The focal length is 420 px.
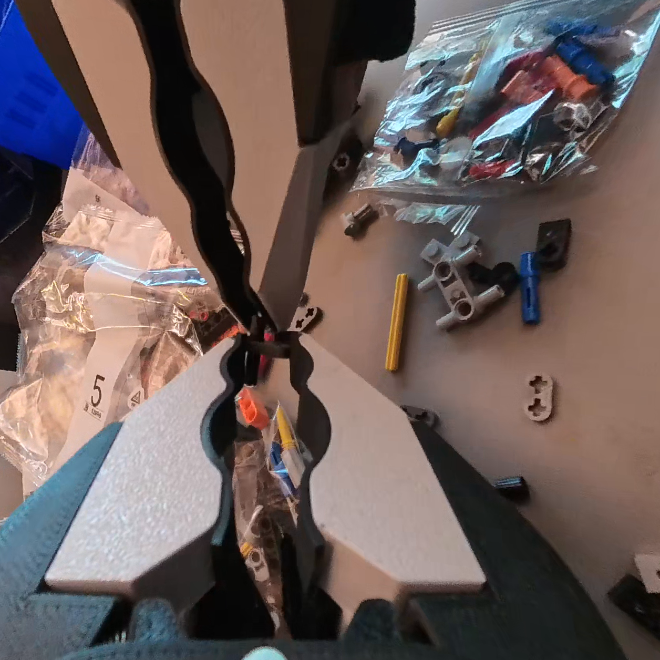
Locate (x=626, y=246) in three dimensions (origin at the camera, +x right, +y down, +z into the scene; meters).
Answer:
(0.086, -0.023, 0.146)

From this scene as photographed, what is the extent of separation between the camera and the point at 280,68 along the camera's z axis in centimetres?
9.6

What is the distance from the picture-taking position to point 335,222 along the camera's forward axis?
0.21 metres

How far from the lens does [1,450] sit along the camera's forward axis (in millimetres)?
263

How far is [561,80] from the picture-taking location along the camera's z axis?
166 millimetres

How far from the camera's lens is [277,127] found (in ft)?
0.34

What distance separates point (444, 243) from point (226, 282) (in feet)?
0.29

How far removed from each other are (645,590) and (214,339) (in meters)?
0.20

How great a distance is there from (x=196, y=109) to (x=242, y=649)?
0.13 m

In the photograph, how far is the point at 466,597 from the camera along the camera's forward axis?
6.1 cm

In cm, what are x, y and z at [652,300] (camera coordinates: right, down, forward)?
(9.0, -0.7, 13.8)

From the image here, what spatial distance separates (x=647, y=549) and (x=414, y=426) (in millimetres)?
81

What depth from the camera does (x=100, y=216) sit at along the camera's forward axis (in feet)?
0.88

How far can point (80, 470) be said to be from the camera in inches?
2.86

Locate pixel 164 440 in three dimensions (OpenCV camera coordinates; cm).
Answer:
(-3.5, 2.3, 8.2)

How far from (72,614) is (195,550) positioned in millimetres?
19

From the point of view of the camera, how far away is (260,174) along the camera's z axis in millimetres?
110
